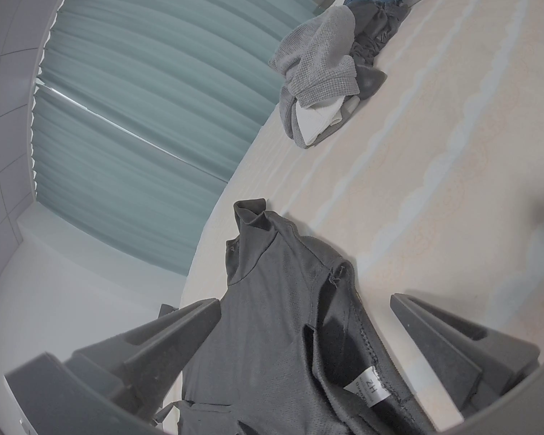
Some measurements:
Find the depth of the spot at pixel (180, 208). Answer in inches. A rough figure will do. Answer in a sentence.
From the lens, the spot at pixel (180, 208) is about 71 in away.
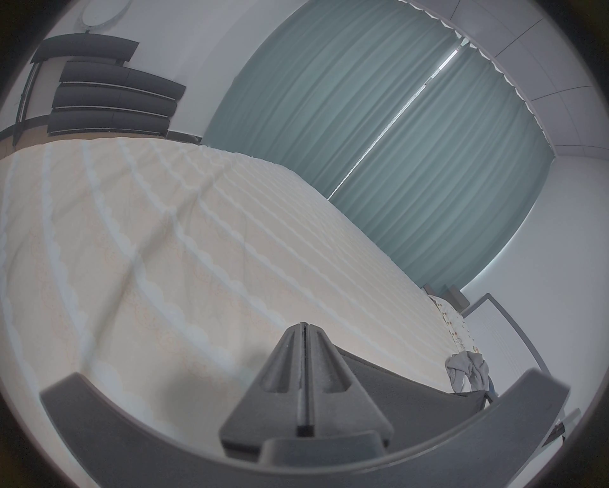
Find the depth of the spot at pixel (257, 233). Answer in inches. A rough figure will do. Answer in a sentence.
From the lens, the spot at pixel (257, 233) is about 12 in away.
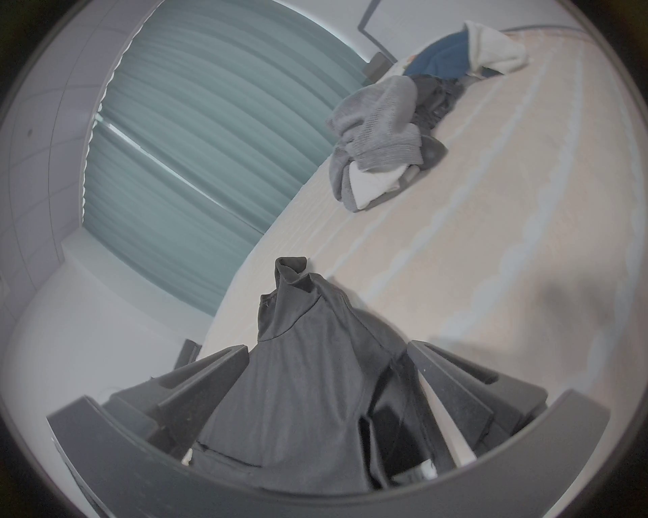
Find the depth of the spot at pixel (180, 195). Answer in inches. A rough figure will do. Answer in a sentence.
From the lens, the spot at pixel (180, 195) is about 49 in away.
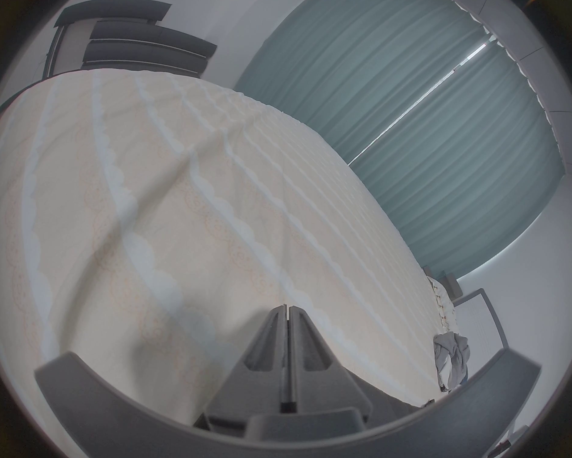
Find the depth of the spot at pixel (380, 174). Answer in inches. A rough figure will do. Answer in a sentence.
From the lens, the spot at pixel (380, 174) is about 48 in away.
